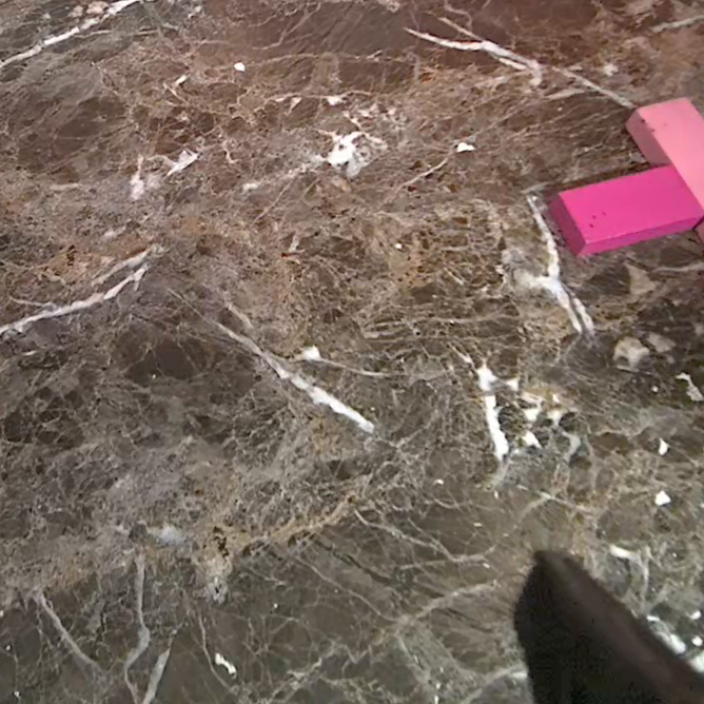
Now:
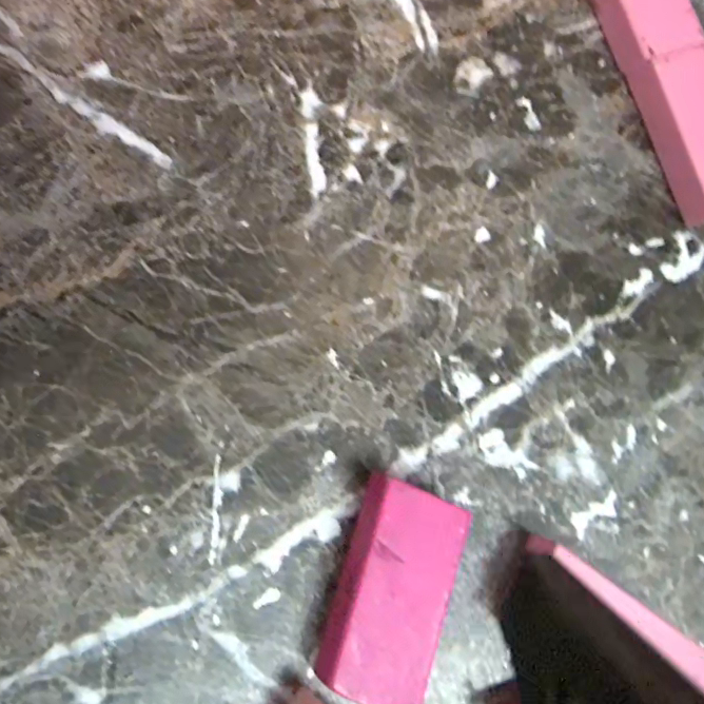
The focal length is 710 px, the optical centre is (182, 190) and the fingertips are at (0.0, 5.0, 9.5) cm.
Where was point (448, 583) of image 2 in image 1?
out of view
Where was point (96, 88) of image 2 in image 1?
[310, 366]
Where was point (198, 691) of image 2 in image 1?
out of view
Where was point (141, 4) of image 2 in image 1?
[341, 301]
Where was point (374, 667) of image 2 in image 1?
out of view
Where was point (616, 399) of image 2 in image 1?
out of view
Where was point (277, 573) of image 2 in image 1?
out of view
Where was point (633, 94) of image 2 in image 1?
out of view
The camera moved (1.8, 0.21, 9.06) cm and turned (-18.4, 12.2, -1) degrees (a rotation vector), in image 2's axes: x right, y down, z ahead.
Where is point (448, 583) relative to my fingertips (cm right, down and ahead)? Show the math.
In image 1: out of view, so can't triangulate
Depth ~ 21.7 cm
Right of the camera ~ 8.2 cm
Down from the camera ~ 11.3 cm
From the fingertips = (right, down, depth) - fingertips = (8.2, 11.3, 21.7) - (0.0, 5.0, 9.5) = (8.2, 6.3, 12.2) cm
Between the fingers? no
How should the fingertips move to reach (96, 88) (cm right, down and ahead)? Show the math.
In image 1: (310, 366)
Lens distortion: small
With the camera's turn undone = (310, 366) rotated by (18.4, -12.2, 1) degrees = (154, 134)
Parallax in x = 154 - 96 = 58 px
Pixels from centre = 154 - 182 = -28 px
Depth = (focal length * move right - pixels from centre * move ahead) / parallax = (710 * 1.8 - (-28) * 9.06) / 58 = (1278 - (-253.68)) / 58 = 1531.68 / 58 = 26.4 cm
Right of the camera ~ -3.2 cm
Down from the camera ~ -3.6 cm
From the fingertips = (right, down, depth) - fingertips = (-3.2, -3.6, 26.4) - (0.0, 5.0, 9.5) = (-3.2, -8.6, 16.9) cm
Between the fingers? no
